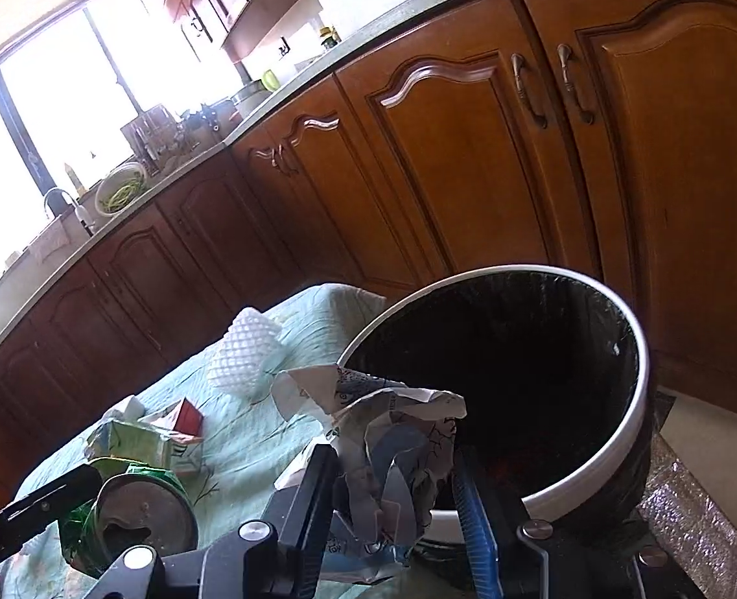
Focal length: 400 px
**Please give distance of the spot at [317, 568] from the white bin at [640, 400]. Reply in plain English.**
The segment joining the spot at [317, 568] and the white bin at [640, 400] has a length of 0.159m.

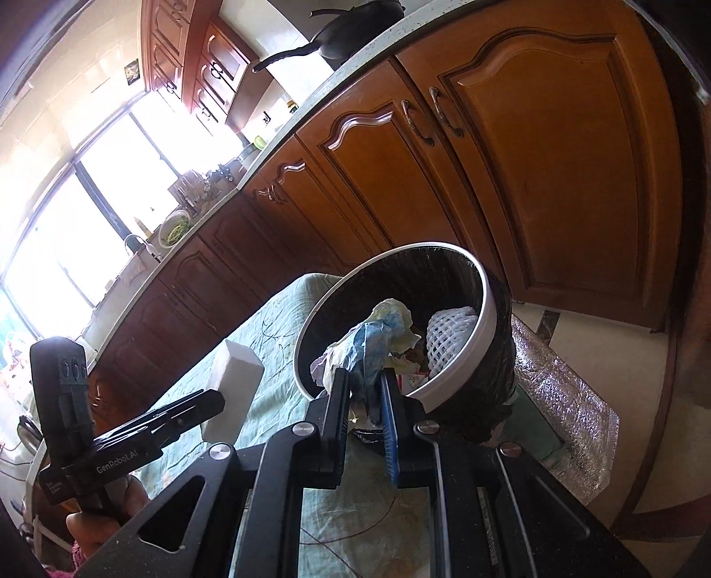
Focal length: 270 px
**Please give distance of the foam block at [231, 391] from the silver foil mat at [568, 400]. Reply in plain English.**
The segment joining the foam block at [231, 391] and the silver foil mat at [568, 400] has a length of 0.444m.

